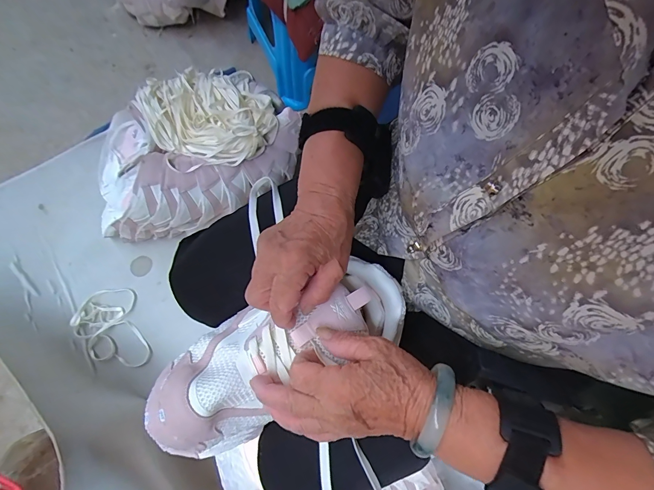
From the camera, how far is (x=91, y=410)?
0.576 meters

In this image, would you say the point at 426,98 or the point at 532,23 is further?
the point at 426,98

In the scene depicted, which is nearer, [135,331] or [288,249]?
[288,249]

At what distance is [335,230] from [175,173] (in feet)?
1.667

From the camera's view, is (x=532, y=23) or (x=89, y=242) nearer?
(x=532, y=23)

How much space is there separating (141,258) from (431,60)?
2.504 feet

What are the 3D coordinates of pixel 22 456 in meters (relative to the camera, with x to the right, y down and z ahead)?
(-0.412, 0.286, 0.460)

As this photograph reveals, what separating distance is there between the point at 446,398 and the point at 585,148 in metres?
0.173

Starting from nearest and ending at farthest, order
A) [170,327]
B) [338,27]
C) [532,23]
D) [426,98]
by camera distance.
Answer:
[532,23]
[426,98]
[338,27]
[170,327]

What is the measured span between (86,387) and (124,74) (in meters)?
0.845

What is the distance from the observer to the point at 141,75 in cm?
100.7

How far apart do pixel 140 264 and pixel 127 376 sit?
0.796 feet

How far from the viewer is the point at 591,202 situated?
0.171 meters

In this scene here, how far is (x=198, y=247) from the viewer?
385 millimetres

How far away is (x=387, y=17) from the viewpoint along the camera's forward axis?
279 mm

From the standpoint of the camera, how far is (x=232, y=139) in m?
0.643

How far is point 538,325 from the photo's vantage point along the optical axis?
0.710 ft

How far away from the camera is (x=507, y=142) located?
0.201 metres

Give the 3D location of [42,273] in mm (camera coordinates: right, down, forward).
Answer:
(-655, 66, 784)

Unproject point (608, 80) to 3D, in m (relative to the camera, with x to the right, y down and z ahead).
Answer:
(0.130, -0.076, 0.157)

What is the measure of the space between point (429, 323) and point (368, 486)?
175 millimetres

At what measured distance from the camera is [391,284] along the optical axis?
0.335 m

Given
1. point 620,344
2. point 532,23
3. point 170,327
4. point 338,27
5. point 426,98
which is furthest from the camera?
point 170,327
